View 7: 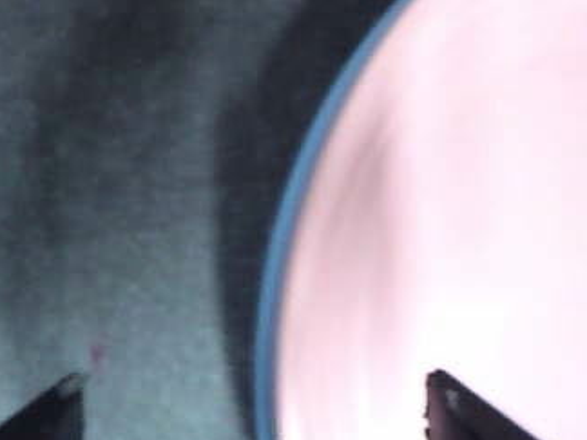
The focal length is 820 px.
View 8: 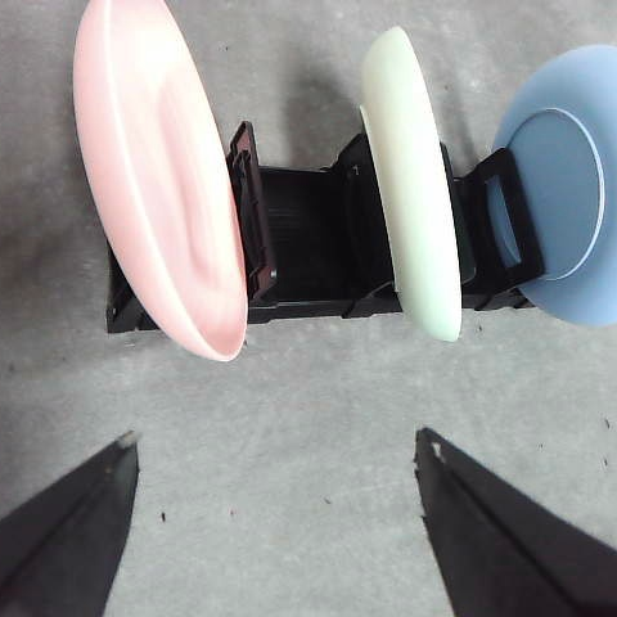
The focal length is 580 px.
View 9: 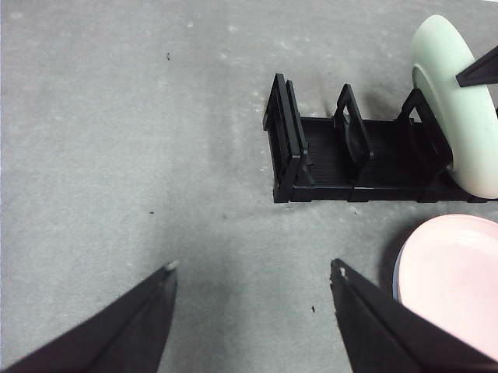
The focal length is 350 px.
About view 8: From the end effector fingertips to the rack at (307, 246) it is three hundred twenty millimetres.
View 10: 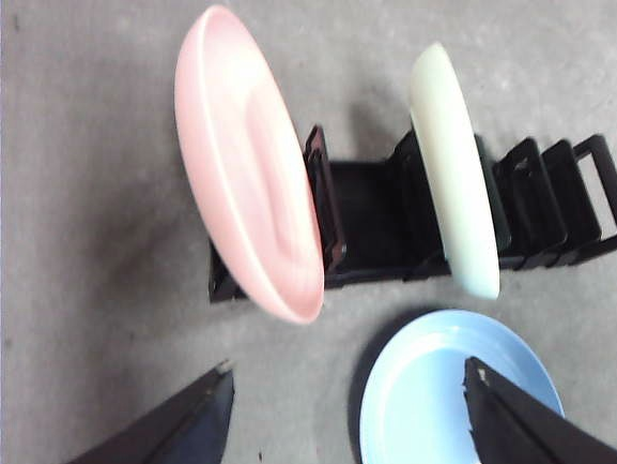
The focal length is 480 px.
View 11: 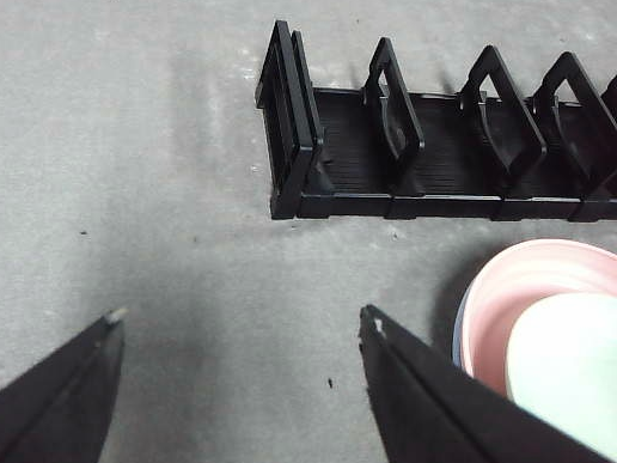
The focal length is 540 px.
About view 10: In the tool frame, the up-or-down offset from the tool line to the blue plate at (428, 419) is one hundred ninety-three millimetres down.
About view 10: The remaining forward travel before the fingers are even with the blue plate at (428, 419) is two hundred twenty-three millimetres.
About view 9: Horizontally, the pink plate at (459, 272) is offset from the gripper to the right.
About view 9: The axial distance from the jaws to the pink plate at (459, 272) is two hundred two millimetres.
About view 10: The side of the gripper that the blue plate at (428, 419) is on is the right.
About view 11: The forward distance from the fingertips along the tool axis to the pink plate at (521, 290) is two hundred fifteen millimetres.
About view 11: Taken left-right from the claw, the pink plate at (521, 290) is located one hundred eighty-five millimetres to the right.
